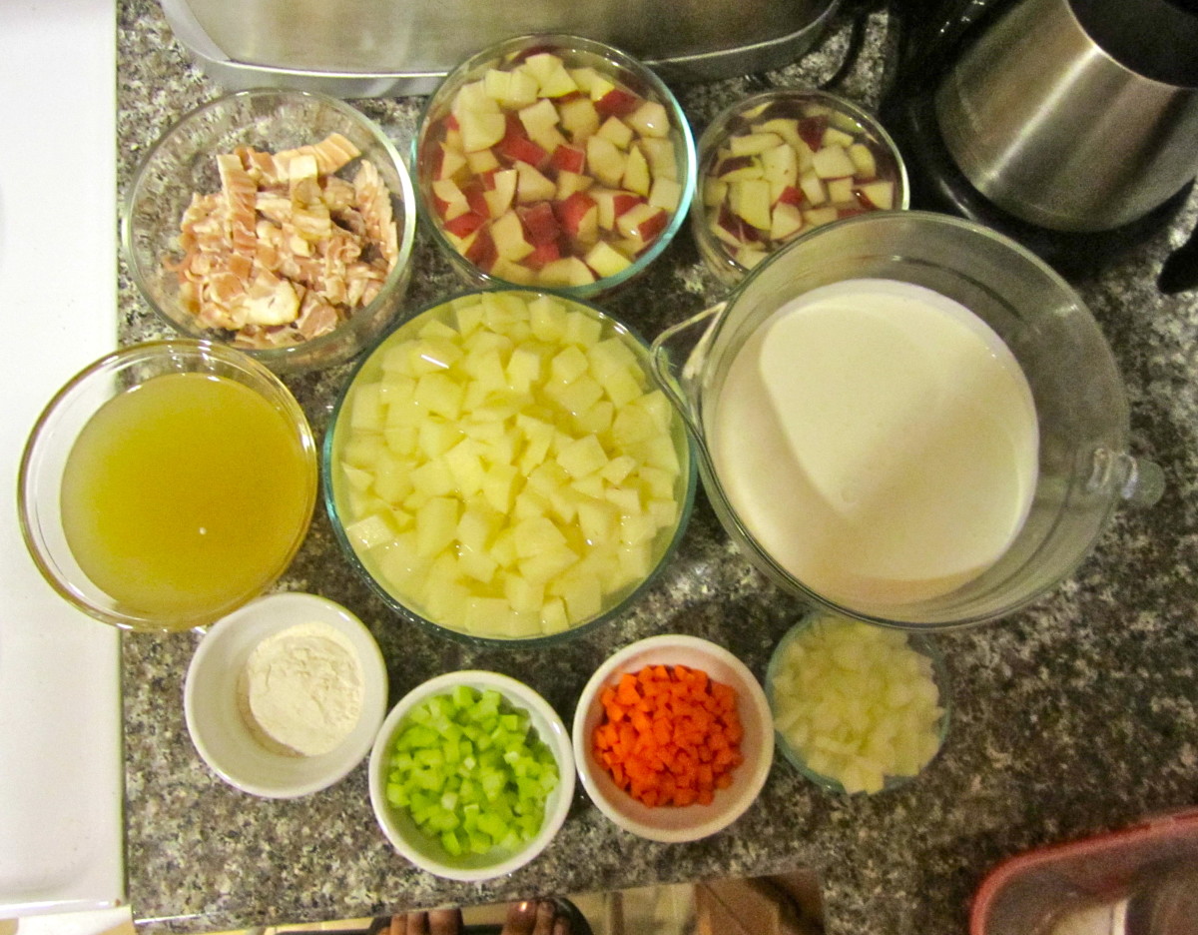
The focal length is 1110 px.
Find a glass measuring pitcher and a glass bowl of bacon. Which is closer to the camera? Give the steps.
Glass measuring pitcher: at (1025, 334), depth ≈ 49.7 cm
Glass bowl of bacon: at (272, 227), depth ≈ 55.8 cm
Compare the depths: 49.7 < 55.8
Answer: glass measuring pitcher
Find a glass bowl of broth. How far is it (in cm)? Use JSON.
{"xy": [167, 485], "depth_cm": 53.1}
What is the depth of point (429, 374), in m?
0.523
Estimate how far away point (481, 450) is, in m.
0.512
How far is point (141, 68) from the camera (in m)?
0.601
